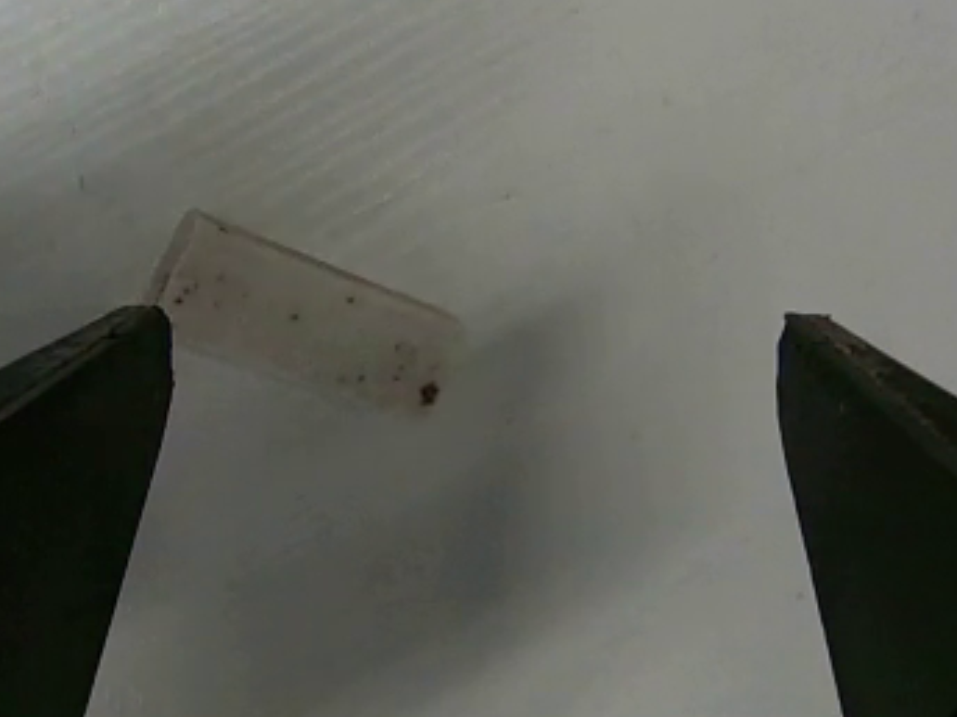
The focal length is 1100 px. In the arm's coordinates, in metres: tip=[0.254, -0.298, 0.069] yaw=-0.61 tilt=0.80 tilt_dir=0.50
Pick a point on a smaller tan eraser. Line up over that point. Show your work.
Smaller tan eraser: at (246, 301)
Going straight down, the gripper lands at: (351, 252)
Gap right in the picture ≈ -0.021 m
Gap up in the picture ≈ -0.005 m
Picture right, in the arm's axes = (cos(yaw), sin(yaw)) = (cos(-0.61), sin(-0.61)) = (0.820, -0.573)
Picture up, in the arm's axes = (-sin(yaw), cos(yaw)) = (0.573, 0.820)
Move = gap right × picture right + gap up × picture up = -0.021 × (0.820, -0.573) + (-0.005) × (0.573, 0.820) = (-0.020, 0.008) m
New position = tip + move = (0.254, -0.298) + (-0.020, 0.008) = (0.234, -0.290) m
Length of the move = √((-0.020)² + 0.008²) = 0.022 m
Lined up to begin with (within 0.02 m)? 0.022 ≥ 0.02, so no
